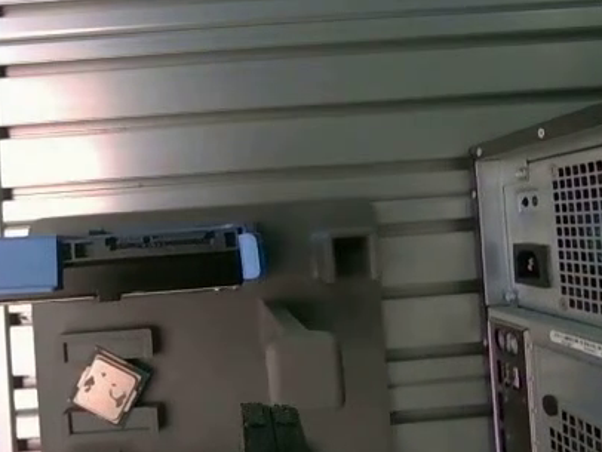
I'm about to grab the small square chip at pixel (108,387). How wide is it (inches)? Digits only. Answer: 1.5
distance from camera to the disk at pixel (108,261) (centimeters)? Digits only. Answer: 21.9
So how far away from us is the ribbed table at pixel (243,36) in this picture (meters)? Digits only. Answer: 0.380
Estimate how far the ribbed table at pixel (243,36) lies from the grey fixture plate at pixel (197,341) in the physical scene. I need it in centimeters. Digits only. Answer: 19.7
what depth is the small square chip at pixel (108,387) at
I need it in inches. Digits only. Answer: 13.8
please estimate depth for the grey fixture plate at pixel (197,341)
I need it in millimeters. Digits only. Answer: 364
